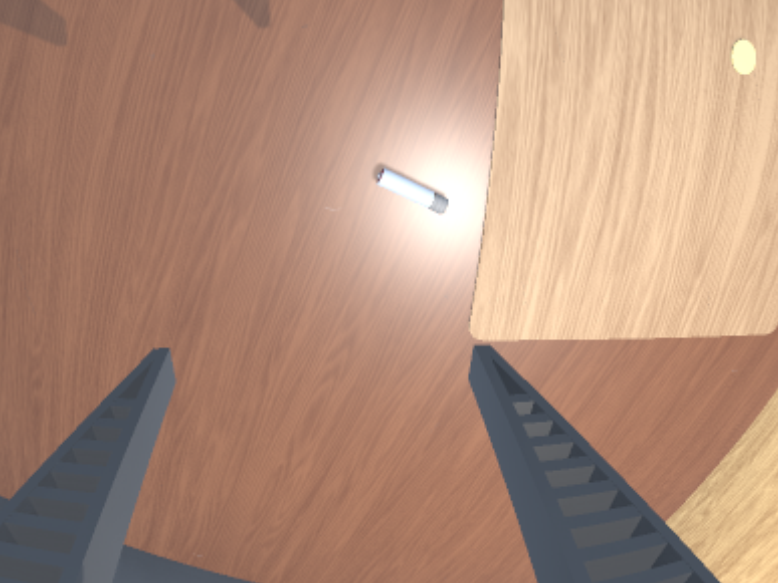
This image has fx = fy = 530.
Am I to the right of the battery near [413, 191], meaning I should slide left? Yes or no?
no

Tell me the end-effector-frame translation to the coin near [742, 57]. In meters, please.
0.285 right, 0.103 up, 0.181 forward

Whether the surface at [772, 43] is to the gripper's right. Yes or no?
yes

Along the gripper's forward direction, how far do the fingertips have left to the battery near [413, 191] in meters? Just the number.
0.182

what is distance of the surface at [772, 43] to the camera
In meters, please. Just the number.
0.246

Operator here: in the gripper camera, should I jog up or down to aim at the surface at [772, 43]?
up

